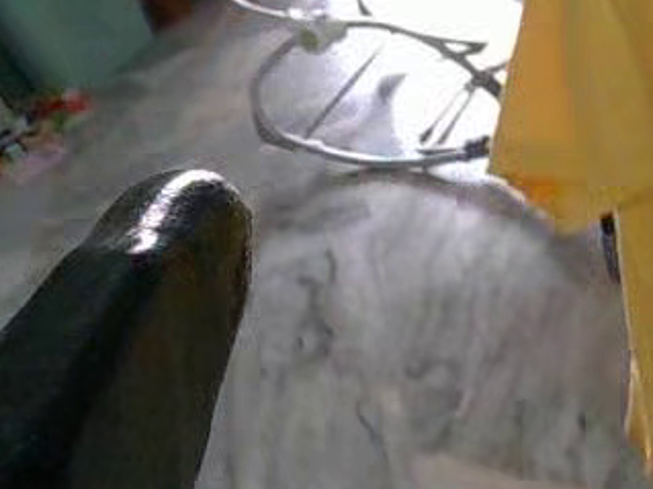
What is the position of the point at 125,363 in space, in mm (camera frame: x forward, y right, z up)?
(71, -16, -9)

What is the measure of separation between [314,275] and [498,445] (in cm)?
45.1

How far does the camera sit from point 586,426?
923mm

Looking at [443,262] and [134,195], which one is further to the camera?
[443,262]

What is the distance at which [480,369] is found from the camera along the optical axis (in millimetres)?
1043

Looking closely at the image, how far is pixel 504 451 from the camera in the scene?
94.4 cm

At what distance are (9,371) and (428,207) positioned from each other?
126.8 centimetres

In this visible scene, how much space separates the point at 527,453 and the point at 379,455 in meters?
0.178

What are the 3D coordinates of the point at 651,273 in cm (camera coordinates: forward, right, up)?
(49.4, 20.1, -1.9)

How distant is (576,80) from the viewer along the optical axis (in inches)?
15.31

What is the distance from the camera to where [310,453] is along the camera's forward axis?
105.0 cm

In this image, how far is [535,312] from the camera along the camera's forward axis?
3.526 ft

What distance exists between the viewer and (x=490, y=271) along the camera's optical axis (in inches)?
45.72

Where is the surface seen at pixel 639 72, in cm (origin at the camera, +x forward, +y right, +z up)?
(38.2, 15.1, 8.3)

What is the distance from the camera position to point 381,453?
1.008m

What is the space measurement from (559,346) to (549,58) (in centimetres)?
68.5

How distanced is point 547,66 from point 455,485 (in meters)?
0.649

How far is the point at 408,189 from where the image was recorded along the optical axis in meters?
1.378

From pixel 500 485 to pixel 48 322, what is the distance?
0.908 metres
